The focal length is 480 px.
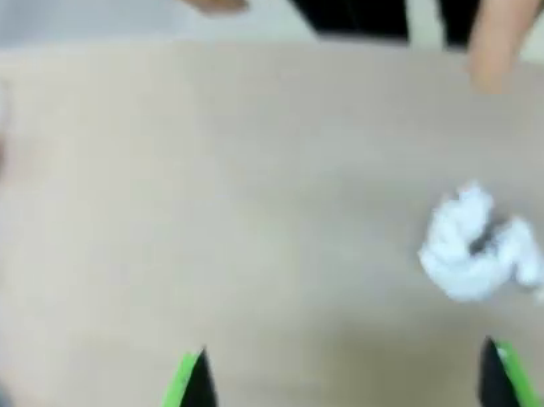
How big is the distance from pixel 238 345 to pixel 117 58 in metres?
0.216

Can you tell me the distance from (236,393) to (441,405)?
0.117m

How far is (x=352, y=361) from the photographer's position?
0.829 feet

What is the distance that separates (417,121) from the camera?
0.263m

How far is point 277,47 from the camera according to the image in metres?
0.295

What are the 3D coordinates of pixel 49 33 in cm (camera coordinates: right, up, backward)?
(-81.1, 61.8, -156.8)

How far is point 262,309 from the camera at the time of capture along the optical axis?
272 mm

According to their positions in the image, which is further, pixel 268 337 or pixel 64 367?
pixel 64 367

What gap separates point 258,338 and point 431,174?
5.28 inches

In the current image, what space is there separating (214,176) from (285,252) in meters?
0.064

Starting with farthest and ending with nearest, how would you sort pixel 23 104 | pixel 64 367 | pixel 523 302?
pixel 23 104 → pixel 64 367 → pixel 523 302

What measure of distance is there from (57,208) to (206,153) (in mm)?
122

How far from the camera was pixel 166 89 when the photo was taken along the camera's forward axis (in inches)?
12.36

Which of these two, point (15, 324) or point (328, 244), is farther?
point (15, 324)

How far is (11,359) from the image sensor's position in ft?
1.063

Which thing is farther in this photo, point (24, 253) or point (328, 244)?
point (24, 253)

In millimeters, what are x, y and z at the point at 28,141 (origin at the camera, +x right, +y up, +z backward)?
(-191, 50, -347)

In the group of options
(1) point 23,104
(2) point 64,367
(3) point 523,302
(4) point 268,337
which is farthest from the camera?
(1) point 23,104

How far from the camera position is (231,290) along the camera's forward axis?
279 millimetres

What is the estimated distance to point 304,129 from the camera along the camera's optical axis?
281mm

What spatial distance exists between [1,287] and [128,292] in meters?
0.124

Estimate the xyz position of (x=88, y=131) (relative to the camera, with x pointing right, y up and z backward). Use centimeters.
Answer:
(-13.1, 5.2, -32.9)

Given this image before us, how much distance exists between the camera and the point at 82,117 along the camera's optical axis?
332mm
